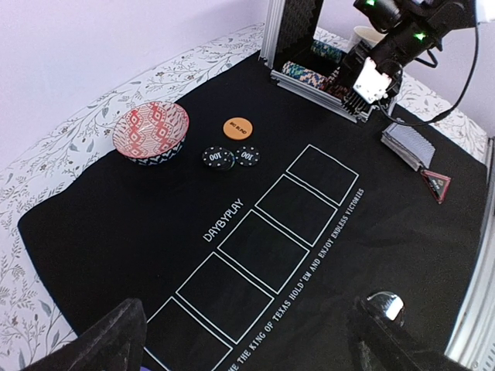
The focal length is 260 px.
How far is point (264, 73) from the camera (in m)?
0.527
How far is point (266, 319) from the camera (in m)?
0.277
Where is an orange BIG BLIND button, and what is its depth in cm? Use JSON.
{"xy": [237, 127], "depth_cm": 43.2}
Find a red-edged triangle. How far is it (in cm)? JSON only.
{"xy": [437, 182], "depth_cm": 38.2}
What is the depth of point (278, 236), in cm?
33.4
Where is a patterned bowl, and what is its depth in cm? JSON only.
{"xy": [150, 131], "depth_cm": 41.0}
